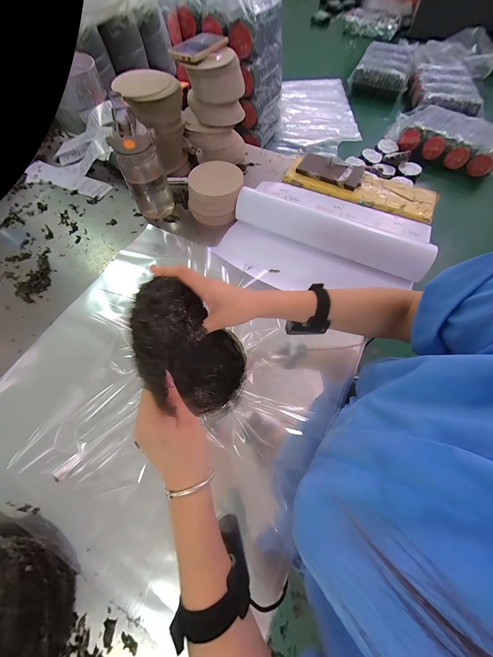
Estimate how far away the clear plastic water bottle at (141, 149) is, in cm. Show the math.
Opposite edges: (112, 92), (159, 220)
True size ~ 34.0 cm
Apparent size = sqrt((159 - 112)**2 + (220 - 92)**2) = 136 px
Focal length ~ 230 px
Depth = focal length * true size / apparent size = 230 * 34.0 / 136 = 57.5 cm
